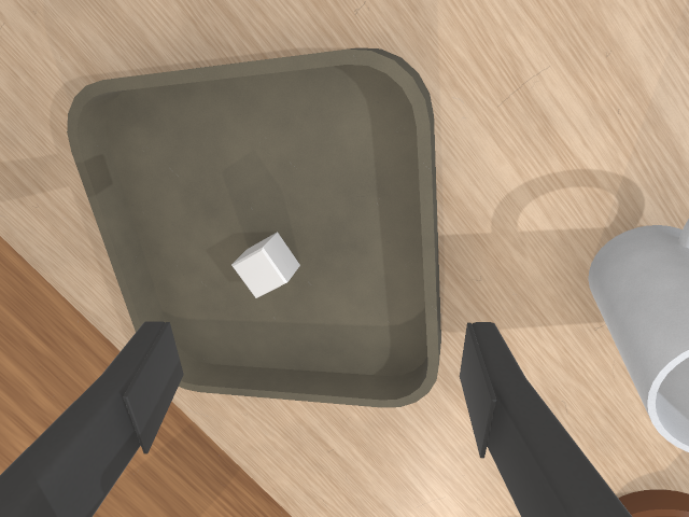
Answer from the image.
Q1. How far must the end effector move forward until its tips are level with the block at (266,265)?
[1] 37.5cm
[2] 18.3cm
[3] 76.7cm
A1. 2

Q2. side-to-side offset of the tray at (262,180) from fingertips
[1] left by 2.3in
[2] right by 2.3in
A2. 1

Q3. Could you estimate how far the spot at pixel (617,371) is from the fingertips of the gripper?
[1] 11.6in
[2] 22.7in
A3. 1

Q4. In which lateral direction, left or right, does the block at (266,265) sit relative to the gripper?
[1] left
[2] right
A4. 1

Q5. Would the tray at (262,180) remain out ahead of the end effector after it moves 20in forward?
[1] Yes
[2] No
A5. 2

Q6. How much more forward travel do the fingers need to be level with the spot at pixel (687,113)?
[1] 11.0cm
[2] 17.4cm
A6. 2

